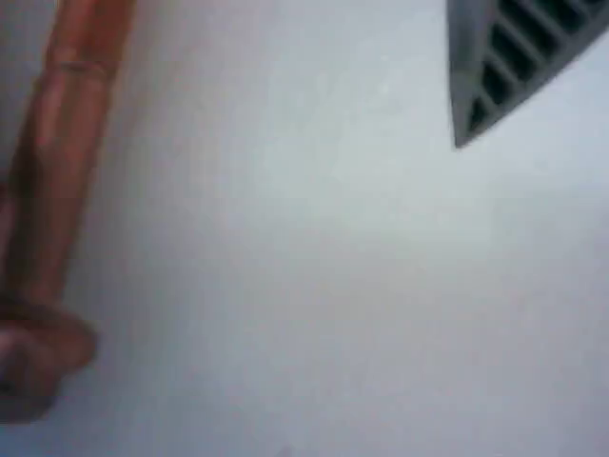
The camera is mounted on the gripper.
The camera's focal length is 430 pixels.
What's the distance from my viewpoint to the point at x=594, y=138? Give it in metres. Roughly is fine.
0.14 m

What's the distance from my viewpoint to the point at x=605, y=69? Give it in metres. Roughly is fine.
0.13 m

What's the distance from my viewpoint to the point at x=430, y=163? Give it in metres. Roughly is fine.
0.14 m

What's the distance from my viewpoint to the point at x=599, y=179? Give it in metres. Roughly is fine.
0.14 m

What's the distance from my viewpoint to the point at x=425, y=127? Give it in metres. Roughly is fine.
0.14 m

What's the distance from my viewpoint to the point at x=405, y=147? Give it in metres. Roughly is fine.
0.14 m

